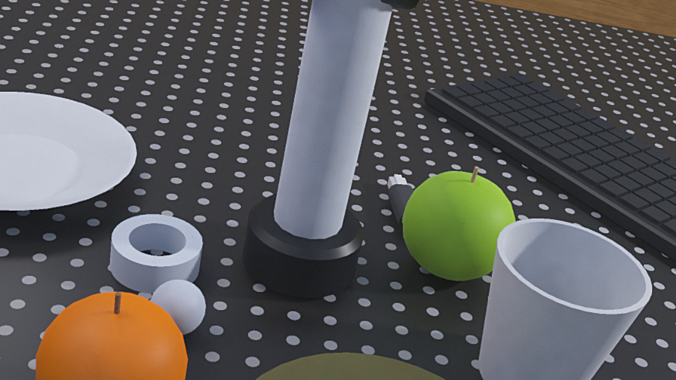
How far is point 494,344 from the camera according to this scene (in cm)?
44.6

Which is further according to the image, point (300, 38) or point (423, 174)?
point (300, 38)

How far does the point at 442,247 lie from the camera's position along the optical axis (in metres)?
0.504

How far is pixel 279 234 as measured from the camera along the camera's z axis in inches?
19.02

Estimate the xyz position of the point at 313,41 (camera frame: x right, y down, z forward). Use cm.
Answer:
(-1.2, -7.5, 43.4)

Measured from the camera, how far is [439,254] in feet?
1.663

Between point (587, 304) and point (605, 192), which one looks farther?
point (605, 192)

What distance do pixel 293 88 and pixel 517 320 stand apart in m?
0.372

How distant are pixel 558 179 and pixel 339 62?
301 mm

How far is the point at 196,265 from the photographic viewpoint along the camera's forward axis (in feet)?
1.587

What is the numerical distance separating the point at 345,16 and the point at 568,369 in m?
0.206

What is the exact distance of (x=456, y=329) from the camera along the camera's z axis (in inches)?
19.55

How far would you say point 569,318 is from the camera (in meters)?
0.405

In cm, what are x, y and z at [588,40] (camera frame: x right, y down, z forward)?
(29.5, -17.7, 101.2)

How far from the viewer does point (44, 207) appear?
488mm

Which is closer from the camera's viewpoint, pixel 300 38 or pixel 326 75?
pixel 326 75

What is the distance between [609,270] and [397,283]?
5.04 inches
